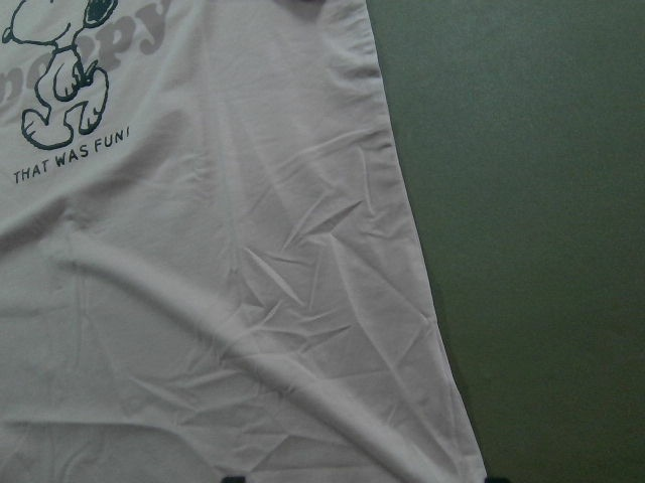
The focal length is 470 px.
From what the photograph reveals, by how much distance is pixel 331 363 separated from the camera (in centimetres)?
26.4

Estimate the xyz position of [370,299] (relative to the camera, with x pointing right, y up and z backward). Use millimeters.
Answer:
(26, -34, -265)

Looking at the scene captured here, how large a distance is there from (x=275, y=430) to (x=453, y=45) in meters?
0.251

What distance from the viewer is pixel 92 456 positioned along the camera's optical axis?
295 mm

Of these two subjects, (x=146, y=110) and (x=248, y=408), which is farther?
(x=146, y=110)

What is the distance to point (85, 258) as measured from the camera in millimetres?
329

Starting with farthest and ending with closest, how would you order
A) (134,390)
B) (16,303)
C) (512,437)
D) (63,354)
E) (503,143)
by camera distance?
(16,303) > (63,354) > (134,390) > (503,143) > (512,437)

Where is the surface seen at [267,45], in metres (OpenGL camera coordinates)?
(-0.039, 0.134, -0.322)

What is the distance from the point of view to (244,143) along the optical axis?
1.020 ft

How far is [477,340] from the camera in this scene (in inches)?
9.65

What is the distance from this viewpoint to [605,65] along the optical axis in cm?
25.5

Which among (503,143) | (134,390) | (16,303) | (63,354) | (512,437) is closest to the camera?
(512,437)

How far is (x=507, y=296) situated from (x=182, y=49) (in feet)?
0.921

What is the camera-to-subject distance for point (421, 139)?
27.7cm

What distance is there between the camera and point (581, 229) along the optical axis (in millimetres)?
242

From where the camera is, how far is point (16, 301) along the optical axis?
13.33 inches

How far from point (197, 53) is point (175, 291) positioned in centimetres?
17.3

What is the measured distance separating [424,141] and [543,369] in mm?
140

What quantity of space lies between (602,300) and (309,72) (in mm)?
218

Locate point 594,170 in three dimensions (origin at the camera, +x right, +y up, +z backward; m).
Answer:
(0.143, 0.037, -0.246)

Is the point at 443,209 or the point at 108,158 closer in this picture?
the point at 443,209

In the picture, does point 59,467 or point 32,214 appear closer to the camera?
point 59,467

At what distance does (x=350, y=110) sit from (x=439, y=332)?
146 millimetres
